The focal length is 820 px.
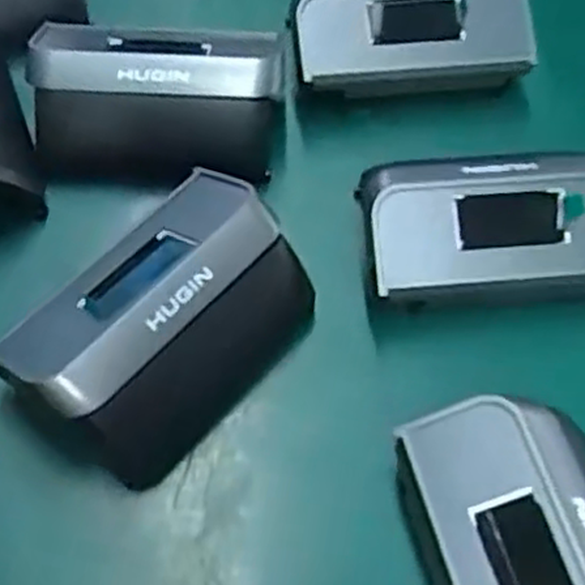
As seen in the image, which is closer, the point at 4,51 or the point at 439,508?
the point at 439,508

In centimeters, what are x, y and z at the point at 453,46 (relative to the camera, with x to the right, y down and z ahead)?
(5.0, -7.7, 25.4)

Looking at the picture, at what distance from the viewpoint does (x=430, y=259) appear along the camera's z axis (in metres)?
0.213

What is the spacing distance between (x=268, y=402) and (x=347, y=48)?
0.111 meters

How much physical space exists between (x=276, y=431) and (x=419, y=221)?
0.066 m

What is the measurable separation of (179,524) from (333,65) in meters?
0.140

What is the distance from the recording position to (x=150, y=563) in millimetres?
192

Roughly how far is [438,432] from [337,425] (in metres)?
0.033

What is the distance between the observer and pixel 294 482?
7.98 inches

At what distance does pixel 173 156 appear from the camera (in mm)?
243

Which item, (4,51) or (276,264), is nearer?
(276,264)

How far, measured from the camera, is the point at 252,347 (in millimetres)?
215

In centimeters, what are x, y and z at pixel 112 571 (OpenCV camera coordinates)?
(-4.1, 6.4, 19.3)

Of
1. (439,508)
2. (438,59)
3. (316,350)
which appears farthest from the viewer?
(438,59)

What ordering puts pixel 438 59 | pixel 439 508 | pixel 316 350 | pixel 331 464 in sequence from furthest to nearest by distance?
1. pixel 438 59
2. pixel 316 350
3. pixel 331 464
4. pixel 439 508

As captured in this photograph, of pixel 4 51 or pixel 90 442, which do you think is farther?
pixel 4 51

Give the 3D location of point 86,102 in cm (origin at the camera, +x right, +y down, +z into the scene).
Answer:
(-5.9, -5.4, 23.3)

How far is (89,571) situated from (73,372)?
0.047 m

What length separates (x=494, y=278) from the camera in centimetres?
21.4

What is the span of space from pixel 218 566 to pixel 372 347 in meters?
0.072

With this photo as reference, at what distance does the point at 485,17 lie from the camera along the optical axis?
0.255 metres

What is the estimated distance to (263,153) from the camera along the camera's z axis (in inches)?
9.61

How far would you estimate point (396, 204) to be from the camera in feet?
0.703
